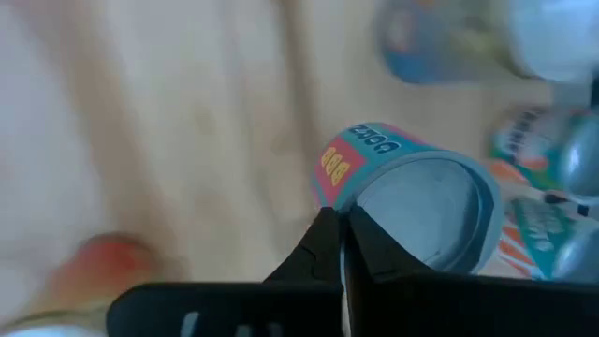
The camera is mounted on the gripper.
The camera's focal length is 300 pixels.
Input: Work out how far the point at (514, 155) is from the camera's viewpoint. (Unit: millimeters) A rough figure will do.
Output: Approximately 221 millimeters.
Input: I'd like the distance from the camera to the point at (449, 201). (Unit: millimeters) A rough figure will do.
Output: Approximately 122 millimeters.
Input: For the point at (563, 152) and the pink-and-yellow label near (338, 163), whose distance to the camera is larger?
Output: The point at (563, 152).
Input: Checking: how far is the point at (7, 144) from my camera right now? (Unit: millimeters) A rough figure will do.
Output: Approximately 197 millimeters.
